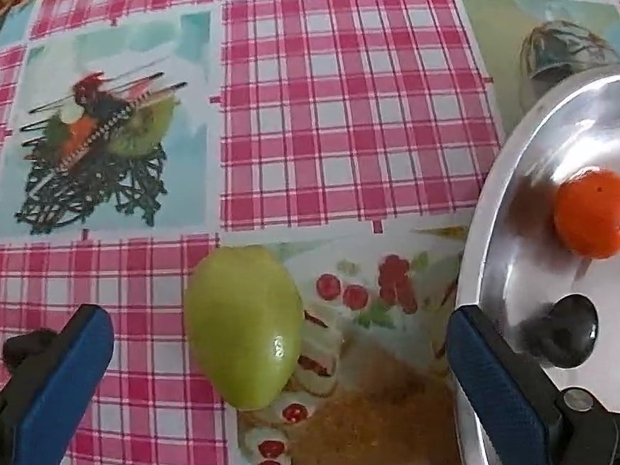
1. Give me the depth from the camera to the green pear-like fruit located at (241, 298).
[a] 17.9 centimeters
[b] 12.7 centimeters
[b] 12.7 centimeters
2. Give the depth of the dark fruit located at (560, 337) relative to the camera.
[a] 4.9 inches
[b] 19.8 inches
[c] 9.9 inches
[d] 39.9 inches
[a] 4.9 inches
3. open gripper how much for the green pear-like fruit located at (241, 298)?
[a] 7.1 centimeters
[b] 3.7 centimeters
[b] 3.7 centimeters
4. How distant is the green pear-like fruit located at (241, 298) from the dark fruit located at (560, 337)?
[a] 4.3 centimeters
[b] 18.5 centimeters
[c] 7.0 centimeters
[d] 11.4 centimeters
[d] 11.4 centimeters
